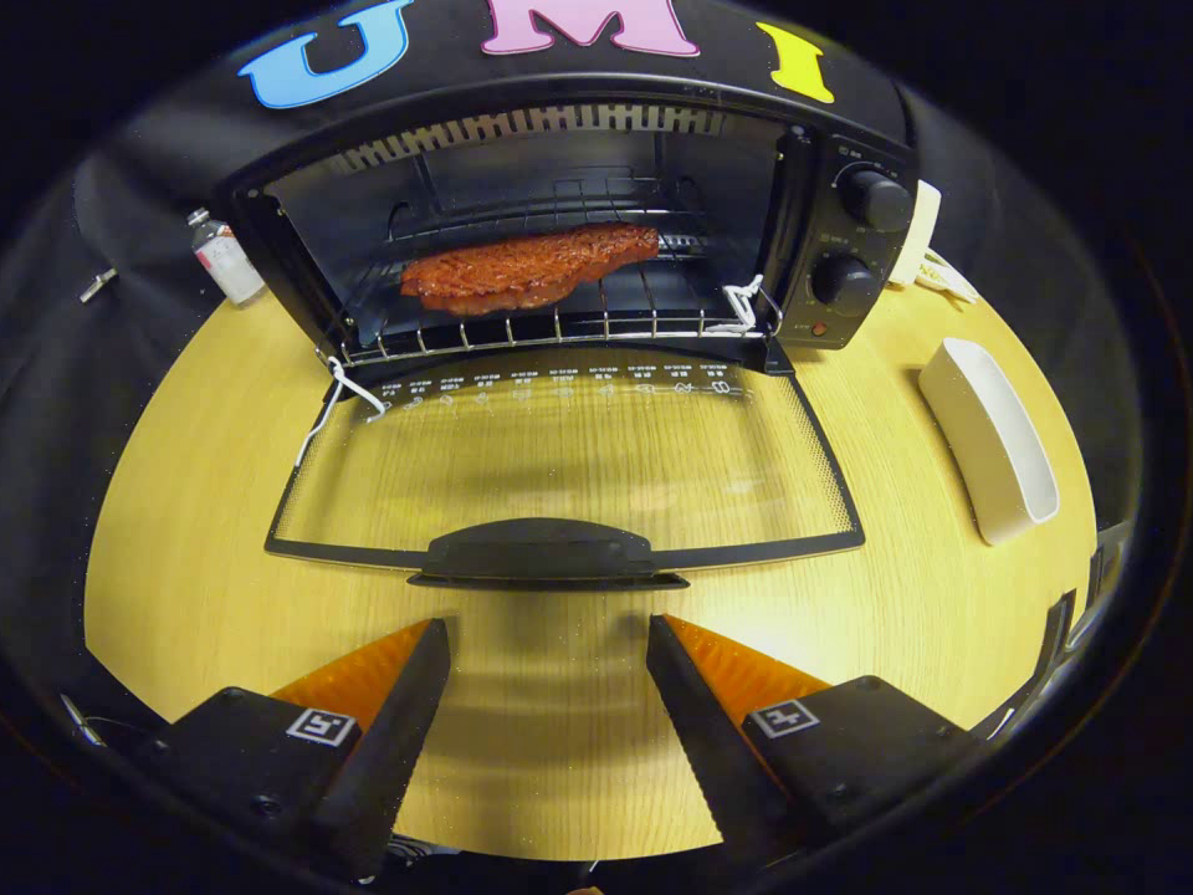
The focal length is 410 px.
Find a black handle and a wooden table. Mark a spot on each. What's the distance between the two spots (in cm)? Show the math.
Black handle: at (547, 556), depth ≈ 18.0 cm
Wooden table: at (205, 547), depth ≈ 23.9 cm
Gap in the image plane ≈ 27.5 cm
Depth gap = 23.9 − 18.0 = 5.9 cm
Straight-line distance = √(gap in the image plane² + depth gap²) = √(27.5² + 5.9²) = 28.1 cm
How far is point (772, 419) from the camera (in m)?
0.20
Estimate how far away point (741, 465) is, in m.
0.19
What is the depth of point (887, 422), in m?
0.20
